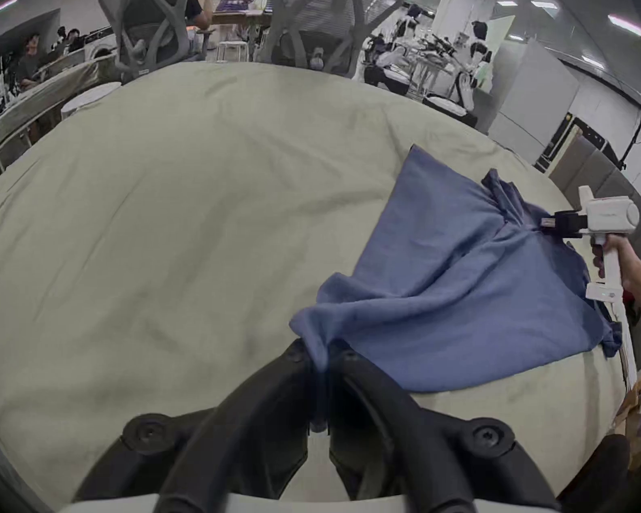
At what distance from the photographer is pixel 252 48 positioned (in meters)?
0.83

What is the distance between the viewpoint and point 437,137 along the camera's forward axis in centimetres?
48.7

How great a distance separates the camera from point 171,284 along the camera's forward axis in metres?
0.15

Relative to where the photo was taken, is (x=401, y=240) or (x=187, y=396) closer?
(x=187, y=396)

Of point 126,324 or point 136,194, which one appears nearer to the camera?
point 126,324

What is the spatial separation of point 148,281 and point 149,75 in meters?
0.90

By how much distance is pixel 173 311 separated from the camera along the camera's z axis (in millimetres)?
142

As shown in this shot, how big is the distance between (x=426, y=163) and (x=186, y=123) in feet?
1.31

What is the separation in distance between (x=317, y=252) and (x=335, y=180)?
11.2 centimetres

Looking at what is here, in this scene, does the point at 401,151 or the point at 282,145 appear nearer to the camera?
the point at 282,145

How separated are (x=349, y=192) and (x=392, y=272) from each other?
11.1cm

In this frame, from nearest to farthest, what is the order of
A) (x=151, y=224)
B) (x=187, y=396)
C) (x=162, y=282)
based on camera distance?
(x=187, y=396) → (x=162, y=282) → (x=151, y=224)

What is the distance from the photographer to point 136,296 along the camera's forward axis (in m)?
0.14

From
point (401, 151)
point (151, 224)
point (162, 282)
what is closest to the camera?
point (162, 282)

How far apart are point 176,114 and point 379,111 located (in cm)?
46.9

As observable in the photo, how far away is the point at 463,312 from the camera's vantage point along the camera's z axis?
0.18 m

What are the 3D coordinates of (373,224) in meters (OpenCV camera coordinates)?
(0.056, -0.033, 0.234)

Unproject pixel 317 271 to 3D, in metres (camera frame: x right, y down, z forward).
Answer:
(-0.002, 0.012, 0.187)

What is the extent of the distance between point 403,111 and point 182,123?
0.59 m

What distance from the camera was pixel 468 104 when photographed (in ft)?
6.66

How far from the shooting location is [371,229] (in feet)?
0.75

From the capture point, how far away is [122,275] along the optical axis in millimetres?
144

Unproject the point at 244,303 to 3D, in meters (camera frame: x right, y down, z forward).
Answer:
(-0.054, 0.034, 0.158)
